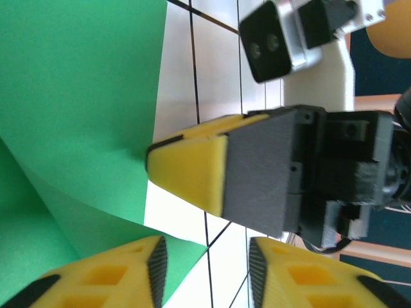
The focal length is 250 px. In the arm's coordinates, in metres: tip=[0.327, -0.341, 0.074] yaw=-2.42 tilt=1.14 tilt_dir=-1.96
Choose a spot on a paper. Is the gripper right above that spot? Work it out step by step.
Paper: at (77, 96)
Where the gripper would land: (94, 223)
Gap right in the image: about -0.007 m
Gap up in the image: about 0.060 m
Image right, in the arm's axes = (cos(yaw), sin(yaw)) = (cos(-2.42), sin(-2.42)) = (-0.751, -0.661)
Image up, in the arm's axes = (-sin(yaw), cos(yaw)) = (0.661, -0.751)
Move = gap right * image right + gap up * image up = -0.007 * (-0.751, -0.661) + 0.060 * (0.661, -0.751) = (0.045, -0.040) m
Goal = tip + move = (0.327, -0.341) + (0.045, -0.040) = (0.372, -0.381) m
Distance to move = sqrt(0.045^2 + (-0.040)^2) = 0.060 m
Lined up (within 0.02 m)? 0.060 >= 0.02, so no
